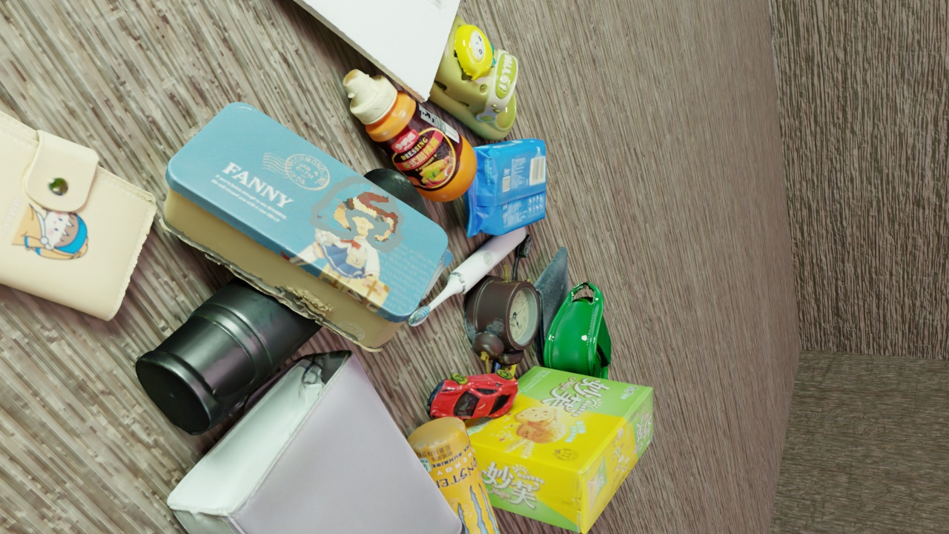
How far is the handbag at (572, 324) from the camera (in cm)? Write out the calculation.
Edges: (584, 282), (584, 375)
True span across the view: about 12.2 cm
Span in the image = 375 - 282 = 93 px
Focal length: about 680 px
Distance = focal length * true span / span in the image = 680 * 12.2 / 93 = 89.2 cm
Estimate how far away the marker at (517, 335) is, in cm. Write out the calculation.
Edges: (526, 290), (512, 374)
True span across the view: about 10.2 cm
Span in the image = sqrt((526 - 512)^2 + (374 - 290)^2) = 85 px
Distance = focal length * true span / span in the image = 680 * 10.2 / 85 = 81.6 cm
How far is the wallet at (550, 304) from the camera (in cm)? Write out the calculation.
Edges: (564, 247), (542, 362)
True span across the view: about 15.2 cm
Span in the image = sqrt((564 - 542)^2 + (362 - 247)^2) = 117 px
Distance = focal length * true span / span in the image = 680 * 15.2 / 117 = 88.3 cm
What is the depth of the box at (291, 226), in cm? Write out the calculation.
Edges: (178, 150), (420, 303)
True span across the view: about 18.5 cm
Span in the image = sqrt((420 - 178)^2 + (303 - 150)^2) = 286 px
Distance = focal length * true span / span in the image = 680 * 18.5 / 286 = 44.0 cm
